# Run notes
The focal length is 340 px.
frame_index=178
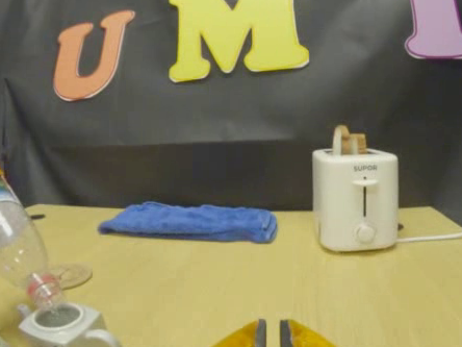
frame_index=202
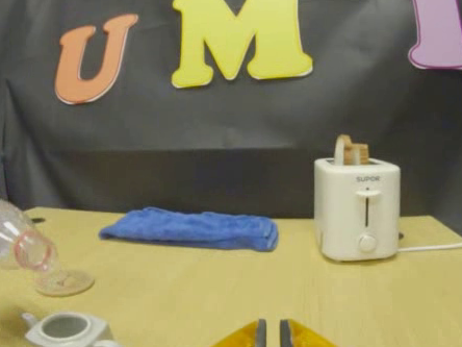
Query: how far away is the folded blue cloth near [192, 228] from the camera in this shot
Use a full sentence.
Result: From the viewpoint of this photo, the folded blue cloth near [192, 228] is 25.8 inches away.
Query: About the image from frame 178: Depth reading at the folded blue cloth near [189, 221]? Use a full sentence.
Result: The scene depth at the folded blue cloth near [189, 221] is 25.8 inches.
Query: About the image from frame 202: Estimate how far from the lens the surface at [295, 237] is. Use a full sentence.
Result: The surface at [295, 237] appears at a camera distance of 25.3 inches.
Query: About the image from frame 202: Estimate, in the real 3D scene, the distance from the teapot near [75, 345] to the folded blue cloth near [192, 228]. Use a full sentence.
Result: The distance from the teapot near [75, 345] to the folded blue cloth near [192, 228] is 18.1 inches.
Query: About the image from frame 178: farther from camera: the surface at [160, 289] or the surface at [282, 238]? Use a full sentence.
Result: Comparing the surface at [160, 289] with the surface at [282, 238], the object at greater depth is the surface at [282, 238].
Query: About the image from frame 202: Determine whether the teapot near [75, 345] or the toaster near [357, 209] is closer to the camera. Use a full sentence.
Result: Between the teapot near [75, 345] and the toaster near [357, 209], the one that comes first in depth is the teapot.
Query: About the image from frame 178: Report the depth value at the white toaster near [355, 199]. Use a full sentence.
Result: From where the picture was taken, the white toaster near [355, 199] is about 18.2 inches away.
